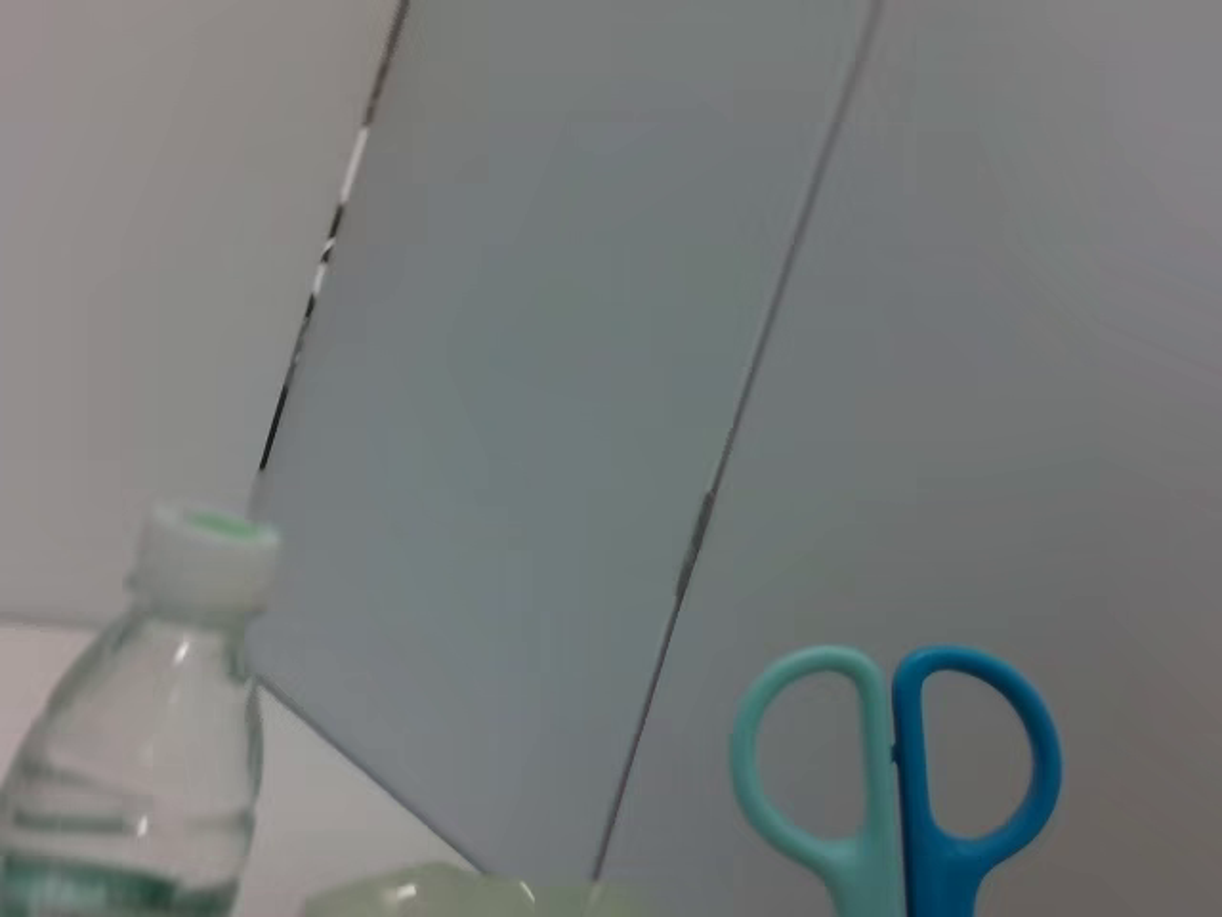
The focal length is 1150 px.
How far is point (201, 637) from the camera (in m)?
0.277
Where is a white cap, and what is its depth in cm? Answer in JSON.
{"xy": [201, 558], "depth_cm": 27.1}
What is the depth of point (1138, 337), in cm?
39.1
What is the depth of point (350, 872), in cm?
52.9
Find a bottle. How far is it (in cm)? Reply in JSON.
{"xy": [128, 791], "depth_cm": 26.6}
